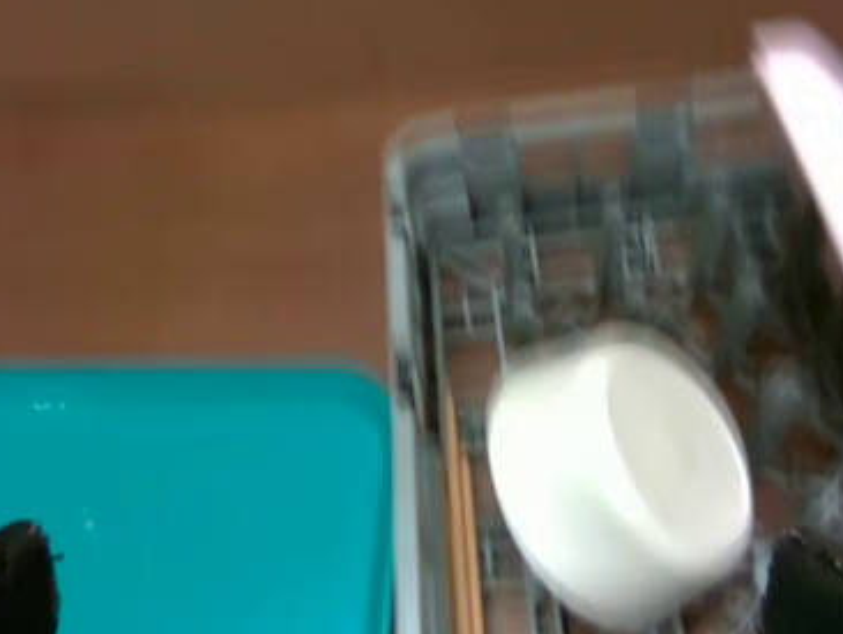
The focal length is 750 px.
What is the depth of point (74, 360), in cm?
49.5
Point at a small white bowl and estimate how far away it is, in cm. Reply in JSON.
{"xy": [616, 455], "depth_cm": 27.2}
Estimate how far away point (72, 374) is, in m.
0.473
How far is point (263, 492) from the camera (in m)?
0.418
